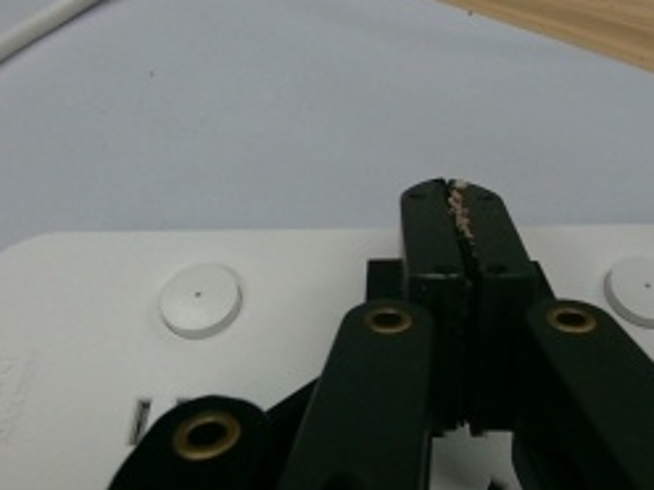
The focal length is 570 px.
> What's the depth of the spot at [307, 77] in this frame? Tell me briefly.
Its depth is about 19.1 cm.
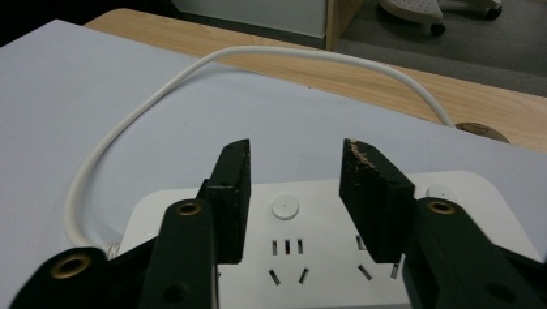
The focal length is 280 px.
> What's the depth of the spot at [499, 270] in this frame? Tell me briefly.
Its depth is about 5.2 cm.
